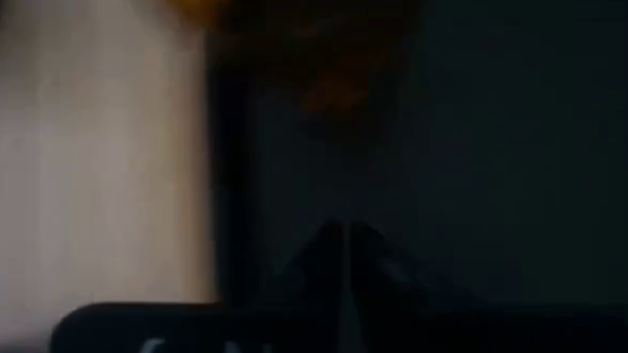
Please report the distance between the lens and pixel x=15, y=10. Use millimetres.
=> 262
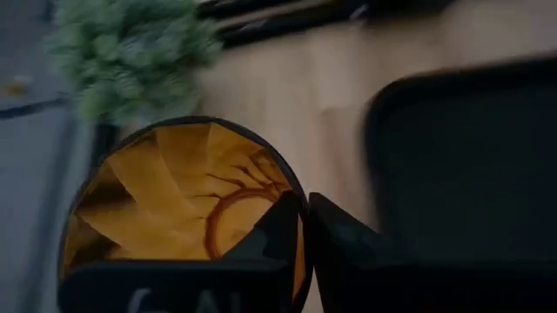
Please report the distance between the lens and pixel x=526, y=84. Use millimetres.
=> 266
